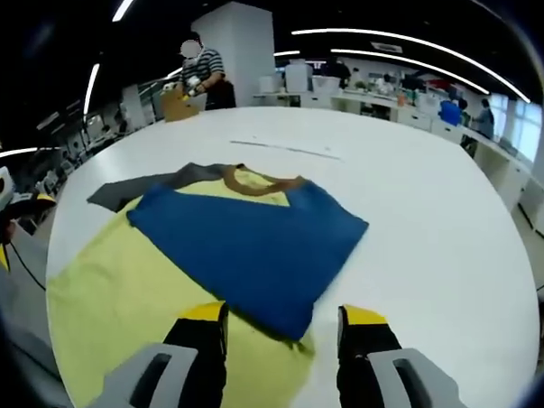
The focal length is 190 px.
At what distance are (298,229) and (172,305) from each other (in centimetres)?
14.0

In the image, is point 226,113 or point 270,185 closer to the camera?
point 270,185

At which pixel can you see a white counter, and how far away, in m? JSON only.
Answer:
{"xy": [431, 219], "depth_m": 0.189}

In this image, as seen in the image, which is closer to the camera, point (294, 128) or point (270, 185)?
point (270, 185)

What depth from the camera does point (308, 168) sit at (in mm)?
317

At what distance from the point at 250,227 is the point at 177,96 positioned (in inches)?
50.45

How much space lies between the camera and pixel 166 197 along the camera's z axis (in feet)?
0.882

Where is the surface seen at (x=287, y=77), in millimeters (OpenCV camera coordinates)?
(176, -1601, 2026)

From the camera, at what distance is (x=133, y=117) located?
12.174ft

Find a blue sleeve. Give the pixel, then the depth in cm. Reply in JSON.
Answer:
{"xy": [251, 246], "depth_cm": 17.6}

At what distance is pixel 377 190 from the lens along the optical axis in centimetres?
25.2

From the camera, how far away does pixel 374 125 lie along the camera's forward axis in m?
0.600

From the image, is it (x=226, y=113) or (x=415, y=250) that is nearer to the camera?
(x=415, y=250)

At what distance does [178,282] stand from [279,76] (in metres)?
2.797

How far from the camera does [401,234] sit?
17.8cm

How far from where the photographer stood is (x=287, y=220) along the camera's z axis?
0.664 ft

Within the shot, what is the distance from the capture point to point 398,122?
5.255 ft

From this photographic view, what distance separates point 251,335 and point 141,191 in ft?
1.101

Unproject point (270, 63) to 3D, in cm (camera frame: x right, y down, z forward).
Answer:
(-5.4, -241.0, 263.9)
